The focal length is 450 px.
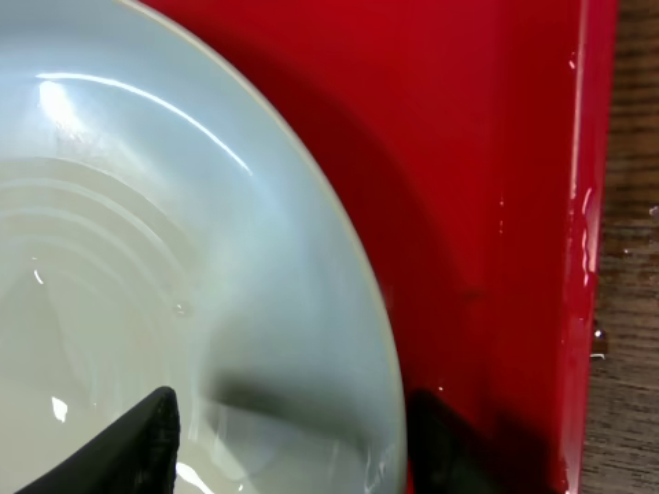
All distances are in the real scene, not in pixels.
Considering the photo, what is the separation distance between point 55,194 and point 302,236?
6.4 centimetres

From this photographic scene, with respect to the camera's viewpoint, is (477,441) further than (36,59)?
No

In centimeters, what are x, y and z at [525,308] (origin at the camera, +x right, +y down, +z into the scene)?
(3.9, 1.2, 9.3)

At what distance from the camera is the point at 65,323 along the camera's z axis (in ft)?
0.36

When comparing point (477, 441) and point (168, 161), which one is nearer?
point (477, 441)

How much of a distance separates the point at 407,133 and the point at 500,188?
0.02 meters

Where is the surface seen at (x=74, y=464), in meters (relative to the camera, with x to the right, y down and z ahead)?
(-0.035, 0.030, 0.059)

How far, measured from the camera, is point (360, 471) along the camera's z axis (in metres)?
0.10

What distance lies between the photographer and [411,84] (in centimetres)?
9.3

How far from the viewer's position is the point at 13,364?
0.374ft

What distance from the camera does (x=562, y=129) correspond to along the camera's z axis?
0.09 meters

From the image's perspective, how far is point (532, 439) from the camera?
9.6cm

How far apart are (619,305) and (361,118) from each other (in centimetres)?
6.5

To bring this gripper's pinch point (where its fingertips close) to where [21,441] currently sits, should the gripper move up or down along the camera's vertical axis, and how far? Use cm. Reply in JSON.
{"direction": "down", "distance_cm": 2.0}

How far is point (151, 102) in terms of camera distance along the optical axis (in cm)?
9.6

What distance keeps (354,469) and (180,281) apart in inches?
2.26

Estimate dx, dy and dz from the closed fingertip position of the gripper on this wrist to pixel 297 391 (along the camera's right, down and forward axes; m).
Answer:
(0.001, -0.002, 0.005)

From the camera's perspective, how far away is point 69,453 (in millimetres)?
114

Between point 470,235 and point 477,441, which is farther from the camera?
point 470,235

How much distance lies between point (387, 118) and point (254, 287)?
0.05m

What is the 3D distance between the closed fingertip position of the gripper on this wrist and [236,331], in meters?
0.02

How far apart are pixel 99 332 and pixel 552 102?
0.372ft

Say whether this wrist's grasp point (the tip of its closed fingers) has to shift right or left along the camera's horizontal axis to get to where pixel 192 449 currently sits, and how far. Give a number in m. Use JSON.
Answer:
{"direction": "left", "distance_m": 0.025}

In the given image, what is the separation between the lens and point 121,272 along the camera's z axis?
0.344 ft

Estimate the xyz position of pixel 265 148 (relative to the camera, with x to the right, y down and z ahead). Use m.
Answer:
(-0.014, -0.021, 0.094)
